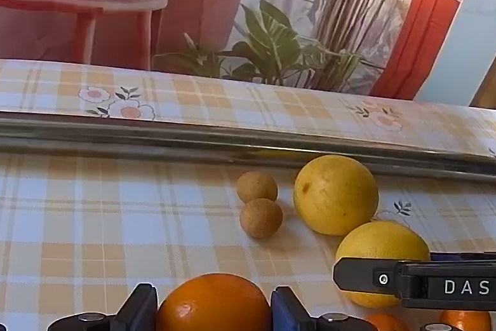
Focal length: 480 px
If the photo were rotated 180 degrees, which side of the yellow fruit seen at <334, 187> would the small orange seen at <214, 323> be on, left or right?
A: right
B: left
A
To bring the small orange seen at <214, 323> horizontally closer to the yellow fruit seen at <334, 187>, is moving it rightward in the image the wrong way?
A: no
B: yes
A
